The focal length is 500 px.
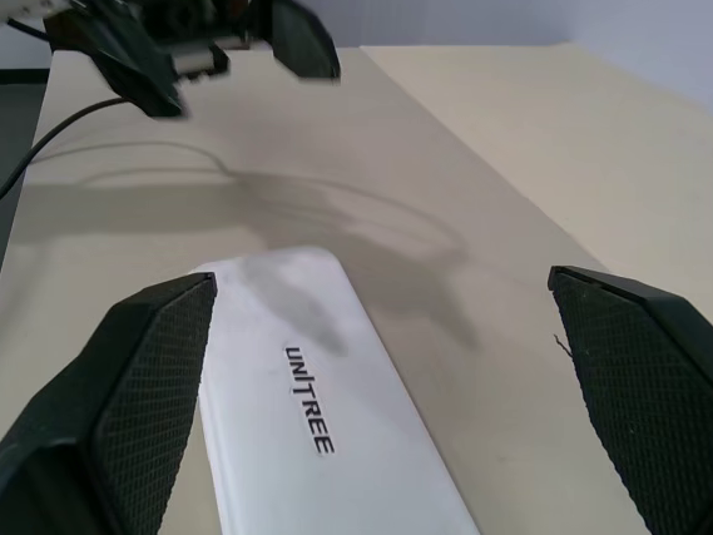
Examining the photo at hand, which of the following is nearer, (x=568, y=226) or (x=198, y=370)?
(x=198, y=370)

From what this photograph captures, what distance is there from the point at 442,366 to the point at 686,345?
7.55 inches

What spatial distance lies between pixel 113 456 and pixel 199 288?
0.120ft

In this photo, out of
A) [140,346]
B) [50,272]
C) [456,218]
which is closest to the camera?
[140,346]

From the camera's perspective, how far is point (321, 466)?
20.6 cm

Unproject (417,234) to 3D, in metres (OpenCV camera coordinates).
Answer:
(0.044, -0.023, 0.356)

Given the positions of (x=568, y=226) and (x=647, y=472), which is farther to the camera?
(x=568, y=226)

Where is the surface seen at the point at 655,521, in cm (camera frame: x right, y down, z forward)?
(4.3, 3.6, 7.2)

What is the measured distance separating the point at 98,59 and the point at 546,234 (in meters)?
0.313

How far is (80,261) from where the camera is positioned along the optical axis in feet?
0.981

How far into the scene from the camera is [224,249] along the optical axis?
1.052 ft

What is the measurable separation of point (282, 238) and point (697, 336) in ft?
0.936

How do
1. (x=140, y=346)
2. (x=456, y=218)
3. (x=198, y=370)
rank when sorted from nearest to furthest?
(x=140, y=346)
(x=198, y=370)
(x=456, y=218)

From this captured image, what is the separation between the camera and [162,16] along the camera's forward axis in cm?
20.5

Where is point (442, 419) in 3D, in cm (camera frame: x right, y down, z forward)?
(4.0, 7.0, 23.1)

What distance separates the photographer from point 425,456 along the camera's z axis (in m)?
0.213

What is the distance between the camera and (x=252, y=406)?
0.226 metres

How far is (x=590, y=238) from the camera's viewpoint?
14.87 inches

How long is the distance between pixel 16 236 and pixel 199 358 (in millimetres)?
292

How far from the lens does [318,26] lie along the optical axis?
0.219 m

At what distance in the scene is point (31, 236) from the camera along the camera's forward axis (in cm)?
31.1

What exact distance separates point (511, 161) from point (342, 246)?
0.218 metres
